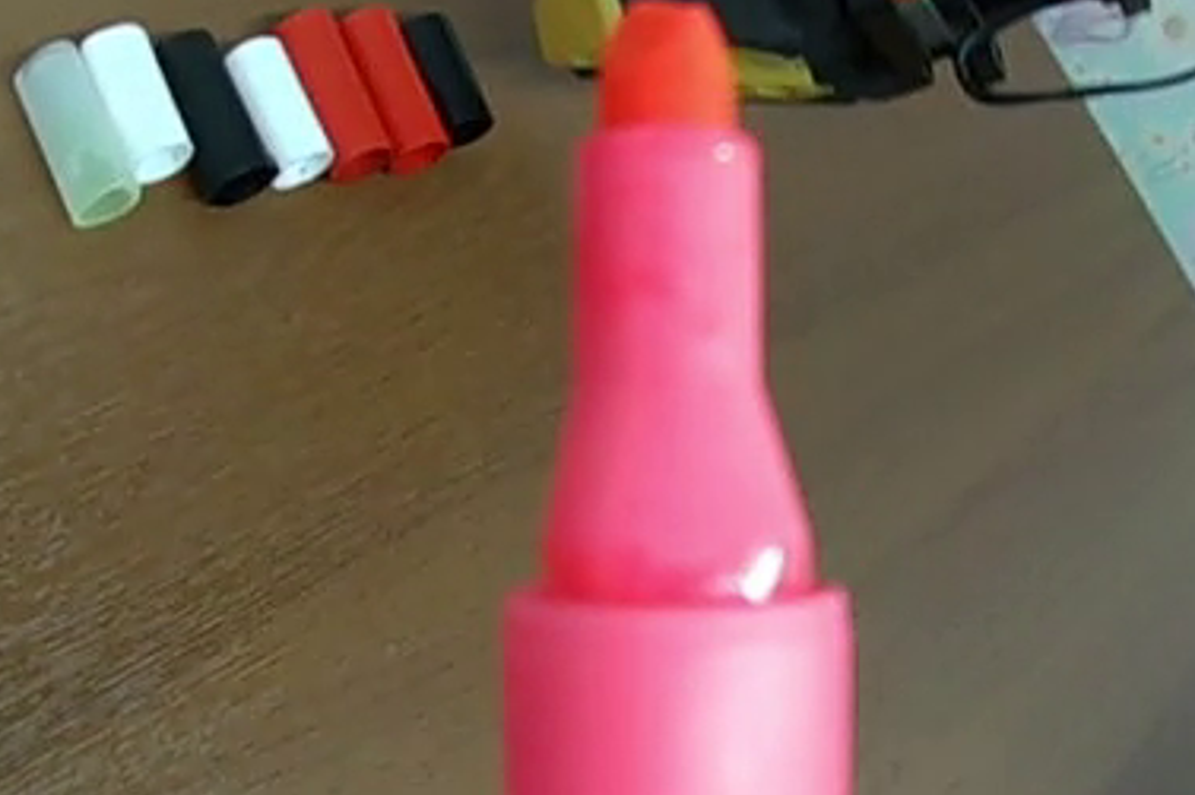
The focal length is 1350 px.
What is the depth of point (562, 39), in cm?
29.8
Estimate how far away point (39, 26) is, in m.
0.250
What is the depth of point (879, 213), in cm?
41.8
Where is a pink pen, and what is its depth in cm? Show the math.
Position in the image: (673, 654)
Opposite edges: (508, 677), (851, 677)
Apparent size = 851 − 508 = 343 px
Actual size ≈ 1.4 cm
Depth = focal length × actual size ÷ apparent size = 1350 × 1.4 ÷ 343 = 5.5 cm
